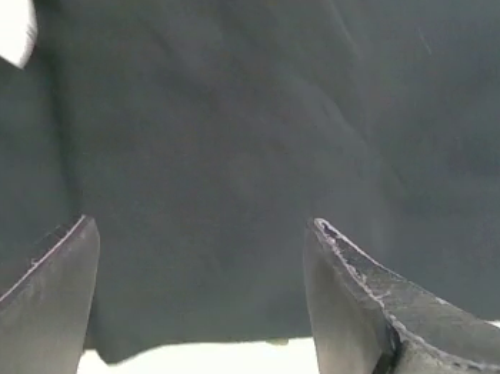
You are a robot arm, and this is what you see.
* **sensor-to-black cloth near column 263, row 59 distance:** 27.3cm
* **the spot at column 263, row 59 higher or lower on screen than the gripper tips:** higher
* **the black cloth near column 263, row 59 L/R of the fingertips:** right
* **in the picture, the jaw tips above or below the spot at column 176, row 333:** above
